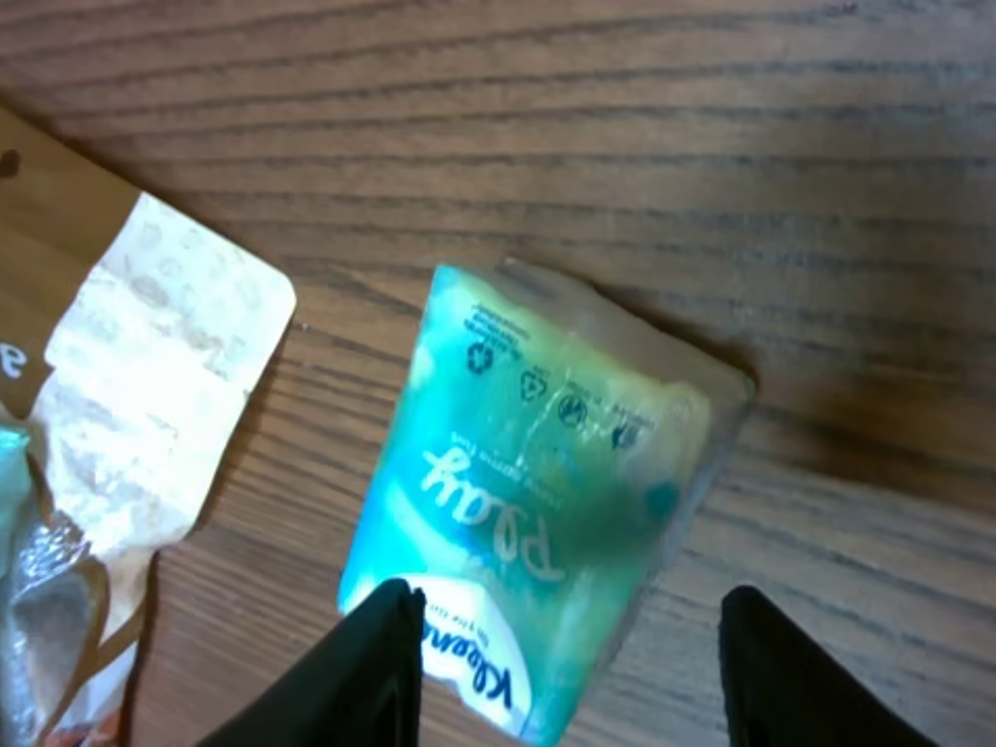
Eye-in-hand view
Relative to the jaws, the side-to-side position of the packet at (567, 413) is 3 mm to the left.
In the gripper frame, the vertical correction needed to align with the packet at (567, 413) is 25 mm up.
